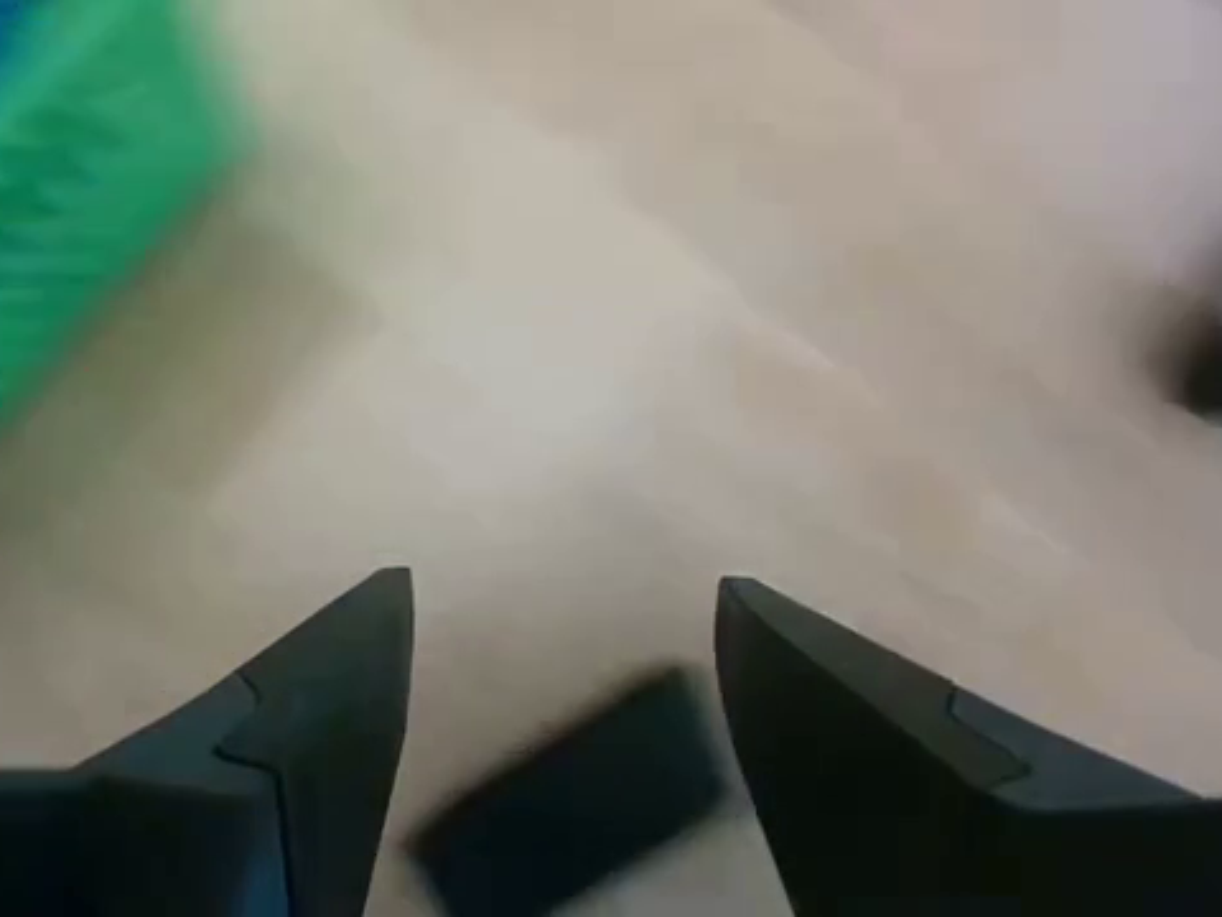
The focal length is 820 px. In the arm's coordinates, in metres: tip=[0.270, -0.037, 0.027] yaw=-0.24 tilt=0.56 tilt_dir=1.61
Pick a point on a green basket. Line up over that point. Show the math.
Green basket: at (36, 189)
Going straight down, the gripper lands at: (585, 597)
Error right in the picture: about -0.078 m
Error up in the picture: about 0.059 m
Picture right, in the arm's axes = (cos(yaw), sin(yaw)) = (cos(-0.24), sin(-0.24)) = (0.971, -0.238)
Picture up, in the arm's axes = (-sin(yaw), cos(yaw)) = (0.238, 0.971)
Move = error right * picture right + error up * picture up = -0.078 * (0.971, -0.238) + 0.059 * (0.238, 0.971) = (-0.062, 0.076) m
Goal = tip + move = (0.270, -0.037) + (-0.062, 0.076) = (0.208, 0.039) m
Distance to move = sqrt((-0.062)^2 + 0.076^2) = 0.098 m
Lined up already (within 0.02 m)? 0.098 >= 0.02, so no
